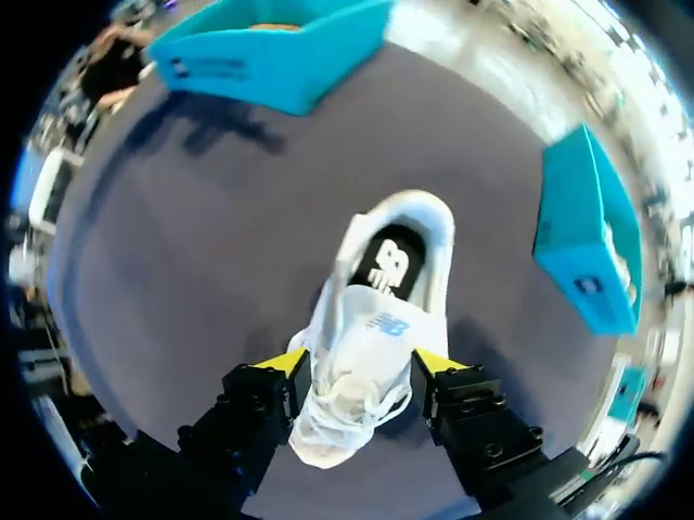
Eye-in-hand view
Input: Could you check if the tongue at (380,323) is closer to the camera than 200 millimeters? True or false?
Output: true
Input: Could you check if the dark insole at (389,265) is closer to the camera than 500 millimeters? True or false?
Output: true
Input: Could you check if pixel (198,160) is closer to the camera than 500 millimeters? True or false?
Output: true
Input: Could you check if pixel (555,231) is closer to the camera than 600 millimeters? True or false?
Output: true
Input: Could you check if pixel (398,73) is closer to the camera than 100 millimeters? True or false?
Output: false
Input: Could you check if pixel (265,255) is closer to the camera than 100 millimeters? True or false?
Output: false
